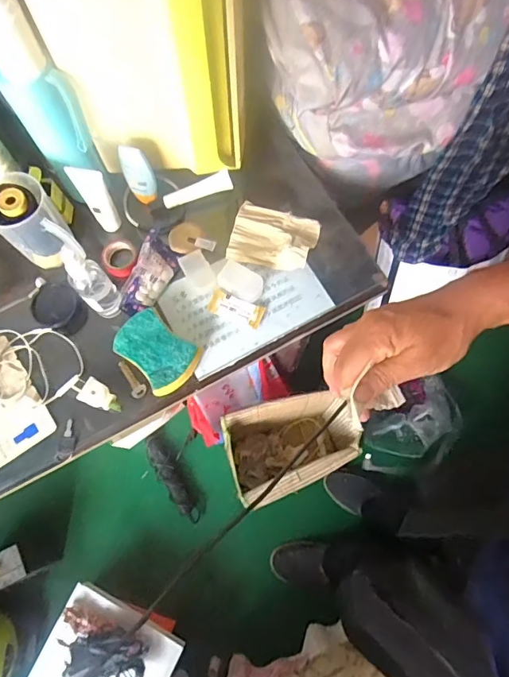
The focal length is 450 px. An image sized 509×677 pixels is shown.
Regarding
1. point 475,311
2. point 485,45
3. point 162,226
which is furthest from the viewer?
point 162,226

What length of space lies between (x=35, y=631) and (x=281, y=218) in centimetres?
122.4

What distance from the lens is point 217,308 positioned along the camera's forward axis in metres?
0.611

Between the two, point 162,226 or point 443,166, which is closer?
point 443,166

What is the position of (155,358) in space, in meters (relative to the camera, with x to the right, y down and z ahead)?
(-0.125, 0.025, 0.568)

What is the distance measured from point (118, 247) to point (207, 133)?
19.9cm

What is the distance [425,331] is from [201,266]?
34.2cm

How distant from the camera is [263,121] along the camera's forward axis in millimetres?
708

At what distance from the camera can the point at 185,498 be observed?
4.316 feet

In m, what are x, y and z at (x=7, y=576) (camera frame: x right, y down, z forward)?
(-0.570, 0.548, 1.056)

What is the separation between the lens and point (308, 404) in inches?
44.06

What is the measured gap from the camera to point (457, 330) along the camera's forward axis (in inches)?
14.56

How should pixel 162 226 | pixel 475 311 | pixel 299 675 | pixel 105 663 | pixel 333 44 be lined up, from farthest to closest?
pixel 105 663, pixel 299 675, pixel 162 226, pixel 333 44, pixel 475 311

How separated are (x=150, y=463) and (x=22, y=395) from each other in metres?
0.794

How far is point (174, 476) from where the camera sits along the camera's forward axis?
132.6cm

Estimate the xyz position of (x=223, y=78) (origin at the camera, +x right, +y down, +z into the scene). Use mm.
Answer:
(-36, -306, 518)

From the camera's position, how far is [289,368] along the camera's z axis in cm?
120.4

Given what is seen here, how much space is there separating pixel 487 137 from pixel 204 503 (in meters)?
1.151

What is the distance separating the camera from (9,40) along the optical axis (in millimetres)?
432

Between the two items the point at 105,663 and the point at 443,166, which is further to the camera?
the point at 105,663

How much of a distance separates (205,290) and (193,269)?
0.112 feet

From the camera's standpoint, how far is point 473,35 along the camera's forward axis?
17.41 inches

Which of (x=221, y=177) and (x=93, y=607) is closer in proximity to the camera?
(x=221, y=177)
